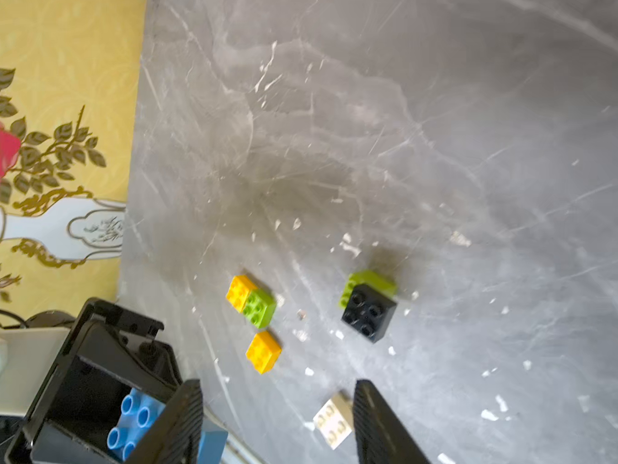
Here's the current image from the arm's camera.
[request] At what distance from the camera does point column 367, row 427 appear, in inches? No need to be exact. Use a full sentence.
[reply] Point column 367, row 427 appears at a camera distance of 3 inches.
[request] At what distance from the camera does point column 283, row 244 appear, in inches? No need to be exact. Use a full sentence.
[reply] Point column 283, row 244 appears at a camera distance of 15 inches.
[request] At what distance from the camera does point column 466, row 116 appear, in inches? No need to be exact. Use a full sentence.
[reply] Point column 466, row 116 appears at a camera distance of 11 inches.
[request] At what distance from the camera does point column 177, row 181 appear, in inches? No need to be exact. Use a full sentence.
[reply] Point column 177, row 181 appears at a camera distance of 20 inches.
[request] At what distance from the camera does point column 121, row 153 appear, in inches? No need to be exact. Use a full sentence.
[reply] Point column 121, row 153 appears at a camera distance of 25 inches.
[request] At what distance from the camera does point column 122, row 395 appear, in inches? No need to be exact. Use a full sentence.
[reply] Point column 122, row 395 appears at a camera distance of 7 inches.
